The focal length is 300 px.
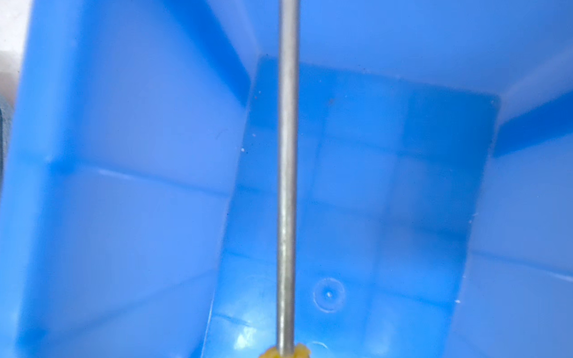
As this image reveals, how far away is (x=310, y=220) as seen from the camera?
161 millimetres

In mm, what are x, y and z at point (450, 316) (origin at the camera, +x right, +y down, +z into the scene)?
(84, 66, 148)

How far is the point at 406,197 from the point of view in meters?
0.16

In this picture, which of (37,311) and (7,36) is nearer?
(37,311)

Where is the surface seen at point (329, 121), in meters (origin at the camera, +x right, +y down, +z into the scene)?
(0.023, -0.027, 0.164)

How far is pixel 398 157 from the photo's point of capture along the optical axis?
159 mm

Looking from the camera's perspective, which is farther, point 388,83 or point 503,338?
point 388,83

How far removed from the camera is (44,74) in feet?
0.21

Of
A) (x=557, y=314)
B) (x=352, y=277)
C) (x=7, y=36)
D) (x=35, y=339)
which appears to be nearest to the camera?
(x=35, y=339)

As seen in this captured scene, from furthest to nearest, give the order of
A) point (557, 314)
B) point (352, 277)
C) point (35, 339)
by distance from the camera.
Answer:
1. point (352, 277)
2. point (557, 314)
3. point (35, 339)

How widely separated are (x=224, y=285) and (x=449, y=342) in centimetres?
12.0

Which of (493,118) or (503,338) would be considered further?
(493,118)

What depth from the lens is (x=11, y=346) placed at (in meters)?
0.06

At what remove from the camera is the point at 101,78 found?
73 millimetres

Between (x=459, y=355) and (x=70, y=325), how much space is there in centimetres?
15.5

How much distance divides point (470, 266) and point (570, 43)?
3.58 inches

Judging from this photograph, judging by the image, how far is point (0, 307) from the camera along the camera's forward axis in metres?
0.06

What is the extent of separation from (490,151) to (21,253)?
7.22 inches

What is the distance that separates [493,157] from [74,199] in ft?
0.56

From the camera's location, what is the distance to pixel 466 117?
0.16 metres

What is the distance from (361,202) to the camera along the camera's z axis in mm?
159

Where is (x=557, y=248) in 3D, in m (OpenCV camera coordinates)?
(0.089, 0.022, 0.097)
